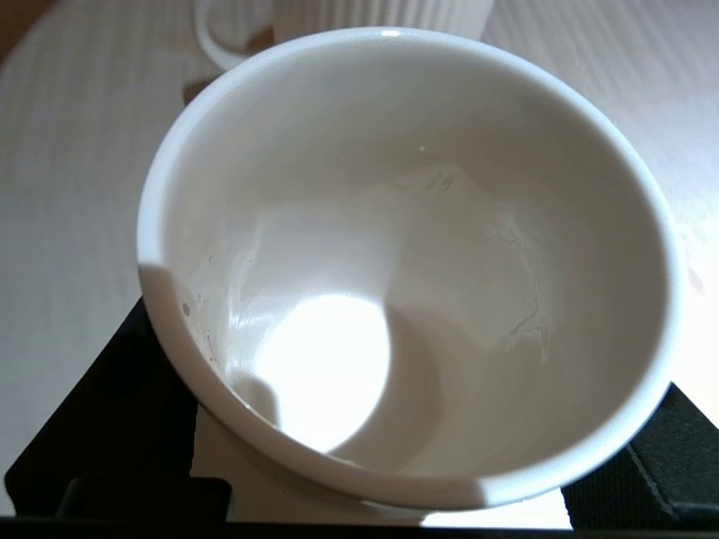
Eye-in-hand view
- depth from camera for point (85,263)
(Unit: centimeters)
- Estimated at 22.3 centimeters.
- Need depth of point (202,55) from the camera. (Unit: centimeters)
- 29.6 centimeters or so.
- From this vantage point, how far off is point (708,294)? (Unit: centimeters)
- Roughly 25.8 centimeters from the viewpoint.
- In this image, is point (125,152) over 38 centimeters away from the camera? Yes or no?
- no
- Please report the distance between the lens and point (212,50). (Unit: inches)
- Its depth is about 11.7 inches.
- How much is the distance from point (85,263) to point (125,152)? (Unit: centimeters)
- I get 6.9 centimeters.
